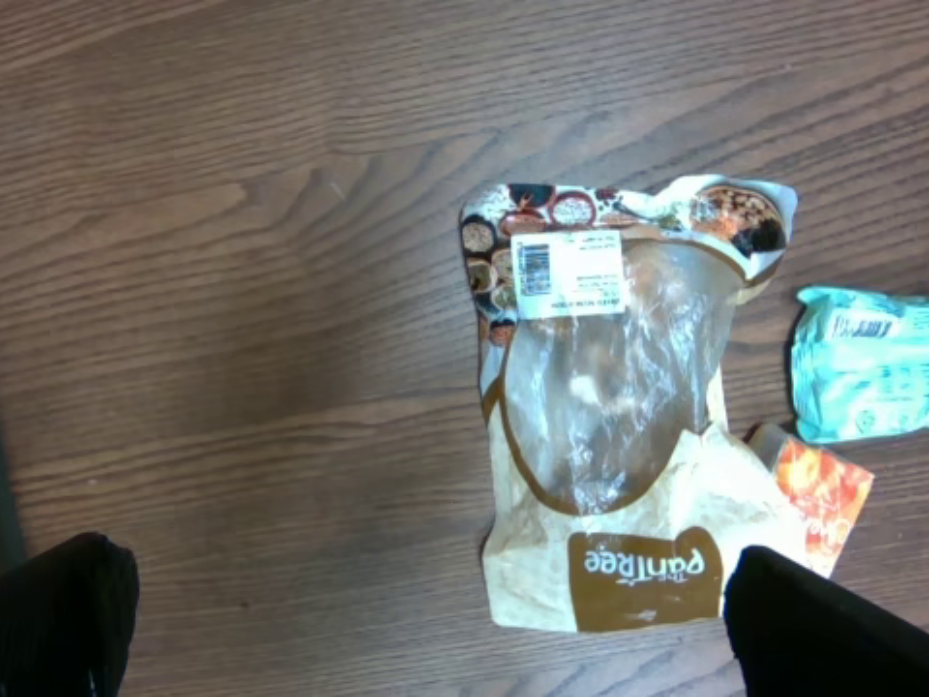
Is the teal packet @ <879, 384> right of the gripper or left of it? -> Right.
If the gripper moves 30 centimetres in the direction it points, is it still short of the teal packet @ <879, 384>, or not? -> Nope.
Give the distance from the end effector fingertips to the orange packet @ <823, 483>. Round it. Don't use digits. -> Twenty-eight centimetres.
